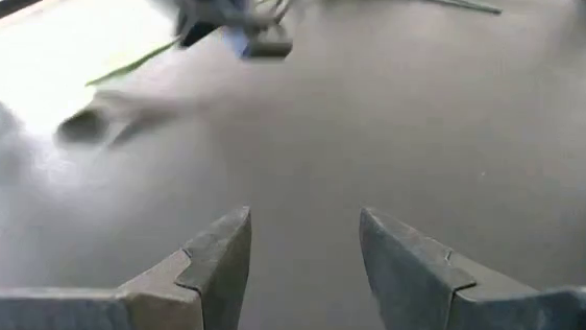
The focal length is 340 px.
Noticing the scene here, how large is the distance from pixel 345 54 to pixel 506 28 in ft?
0.790

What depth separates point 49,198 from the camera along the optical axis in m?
0.263

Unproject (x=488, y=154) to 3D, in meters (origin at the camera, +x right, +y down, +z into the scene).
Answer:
(0.179, -0.010, 0.316)

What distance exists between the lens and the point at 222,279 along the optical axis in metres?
0.070

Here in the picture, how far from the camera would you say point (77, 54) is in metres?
0.392

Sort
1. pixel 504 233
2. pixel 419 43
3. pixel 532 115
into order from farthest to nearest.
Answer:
pixel 419 43 → pixel 532 115 → pixel 504 233

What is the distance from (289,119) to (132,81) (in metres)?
0.180

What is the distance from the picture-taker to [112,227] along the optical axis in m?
0.250

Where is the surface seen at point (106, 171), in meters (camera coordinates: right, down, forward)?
(-0.161, 0.006, 0.283)

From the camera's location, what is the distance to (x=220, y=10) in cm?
27.6

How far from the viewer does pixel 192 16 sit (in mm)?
281

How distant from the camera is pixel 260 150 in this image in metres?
0.306

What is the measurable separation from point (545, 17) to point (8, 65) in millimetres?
711

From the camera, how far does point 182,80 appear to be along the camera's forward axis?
1.205 ft

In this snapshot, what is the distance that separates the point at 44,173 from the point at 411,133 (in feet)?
1.092

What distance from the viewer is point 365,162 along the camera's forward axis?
0.303 m

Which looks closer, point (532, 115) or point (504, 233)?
point (504, 233)

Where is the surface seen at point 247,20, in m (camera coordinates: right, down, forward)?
(-0.039, -0.122, 0.283)

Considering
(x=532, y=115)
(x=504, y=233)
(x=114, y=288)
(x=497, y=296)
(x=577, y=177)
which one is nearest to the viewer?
(x=497, y=296)

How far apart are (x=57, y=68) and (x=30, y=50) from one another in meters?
0.061

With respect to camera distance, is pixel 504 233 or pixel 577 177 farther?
pixel 577 177

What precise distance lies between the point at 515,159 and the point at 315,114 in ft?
0.614
